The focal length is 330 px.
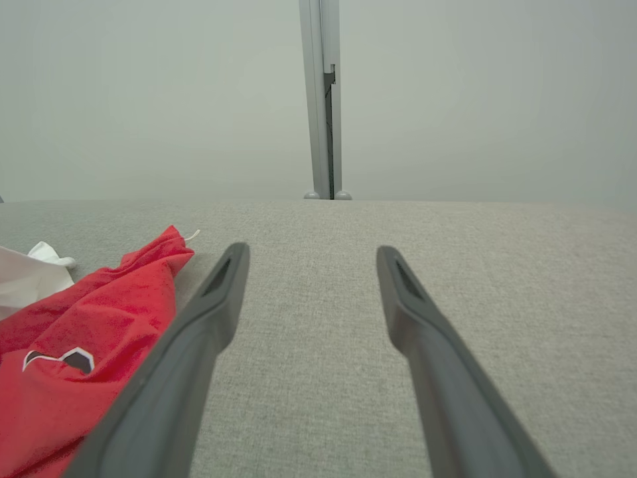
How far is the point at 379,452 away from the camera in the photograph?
167 millimetres

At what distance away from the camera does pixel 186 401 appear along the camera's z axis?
6.2cm

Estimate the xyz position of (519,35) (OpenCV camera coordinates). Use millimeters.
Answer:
(330, -334, 518)

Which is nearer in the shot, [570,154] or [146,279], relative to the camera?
[146,279]

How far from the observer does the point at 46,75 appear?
0.69 meters

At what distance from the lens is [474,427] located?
5.9 centimetres

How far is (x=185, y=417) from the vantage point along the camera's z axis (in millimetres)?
60

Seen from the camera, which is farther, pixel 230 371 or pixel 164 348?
pixel 230 371

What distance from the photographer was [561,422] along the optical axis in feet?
0.56

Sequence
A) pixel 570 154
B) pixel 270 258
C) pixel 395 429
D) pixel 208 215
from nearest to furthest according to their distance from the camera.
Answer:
pixel 395 429 < pixel 270 258 < pixel 208 215 < pixel 570 154

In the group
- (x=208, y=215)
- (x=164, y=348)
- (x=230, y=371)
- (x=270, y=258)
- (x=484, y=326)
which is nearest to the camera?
(x=164, y=348)

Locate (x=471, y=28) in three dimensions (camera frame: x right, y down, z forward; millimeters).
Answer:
(253, -349, 525)

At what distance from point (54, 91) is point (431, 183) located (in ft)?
2.83

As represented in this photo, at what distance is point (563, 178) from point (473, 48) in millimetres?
311

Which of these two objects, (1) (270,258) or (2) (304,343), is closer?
(2) (304,343)

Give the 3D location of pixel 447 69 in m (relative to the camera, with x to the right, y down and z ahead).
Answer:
(0.226, -0.298, 0.564)

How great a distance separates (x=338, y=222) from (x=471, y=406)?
1.020 ft

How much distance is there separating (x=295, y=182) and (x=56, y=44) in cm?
57.4

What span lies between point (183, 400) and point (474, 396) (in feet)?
0.18

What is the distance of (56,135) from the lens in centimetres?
76.6

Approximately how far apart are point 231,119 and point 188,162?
0.16 metres

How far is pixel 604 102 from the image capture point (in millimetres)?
546

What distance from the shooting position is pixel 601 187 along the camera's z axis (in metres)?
0.62
